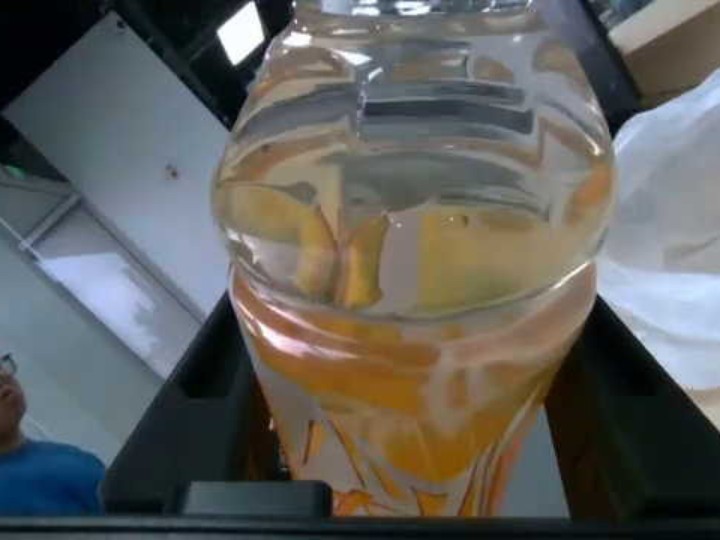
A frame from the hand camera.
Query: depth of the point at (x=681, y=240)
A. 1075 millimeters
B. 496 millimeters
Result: B. 496 millimeters
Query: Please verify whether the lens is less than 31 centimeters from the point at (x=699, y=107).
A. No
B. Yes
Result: A. No
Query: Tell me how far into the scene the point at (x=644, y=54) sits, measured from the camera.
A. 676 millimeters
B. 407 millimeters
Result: A. 676 millimeters
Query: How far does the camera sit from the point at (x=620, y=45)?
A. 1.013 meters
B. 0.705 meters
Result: B. 0.705 meters
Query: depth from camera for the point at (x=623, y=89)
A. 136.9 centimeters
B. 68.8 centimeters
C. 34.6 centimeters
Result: B. 68.8 centimeters
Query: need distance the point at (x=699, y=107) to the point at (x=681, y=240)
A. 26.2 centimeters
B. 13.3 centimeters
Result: B. 13.3 centimeters
